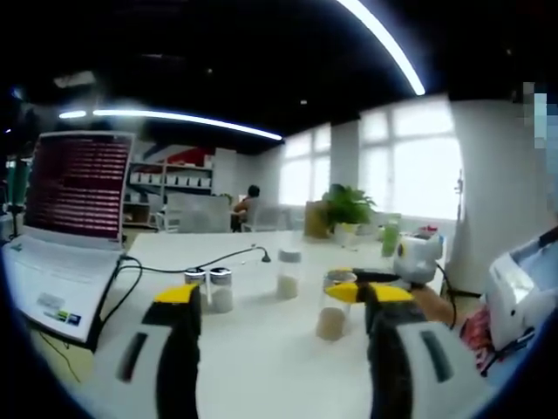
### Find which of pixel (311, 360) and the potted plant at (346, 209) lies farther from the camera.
the potted plant at (346, 209)

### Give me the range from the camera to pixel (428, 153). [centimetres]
182.9 cm

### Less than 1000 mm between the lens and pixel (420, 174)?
no

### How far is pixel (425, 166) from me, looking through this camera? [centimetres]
187.2 cm

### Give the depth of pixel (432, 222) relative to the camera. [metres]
1.748 m

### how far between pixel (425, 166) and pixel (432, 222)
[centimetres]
75.6 cm

